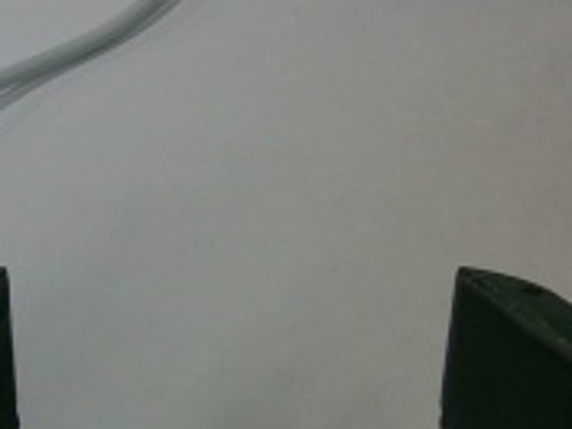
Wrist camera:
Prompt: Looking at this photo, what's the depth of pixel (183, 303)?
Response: 209mm.

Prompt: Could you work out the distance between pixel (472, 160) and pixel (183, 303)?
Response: 113mm.

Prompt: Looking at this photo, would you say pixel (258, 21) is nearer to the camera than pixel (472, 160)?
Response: No.

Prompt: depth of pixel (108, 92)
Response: 272mm.

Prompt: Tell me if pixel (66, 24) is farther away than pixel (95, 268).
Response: Yes.

